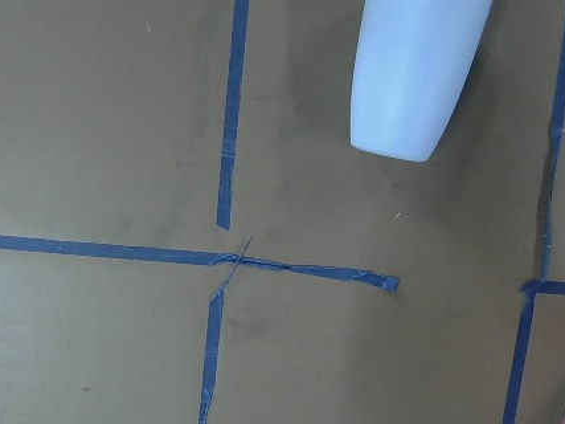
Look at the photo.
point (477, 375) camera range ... 0.484 m
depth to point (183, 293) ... 0.454 m
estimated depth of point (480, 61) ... 0.465 m
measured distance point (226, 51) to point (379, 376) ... 0.269 m
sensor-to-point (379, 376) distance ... 0.476 m
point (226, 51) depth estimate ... 0.444 m
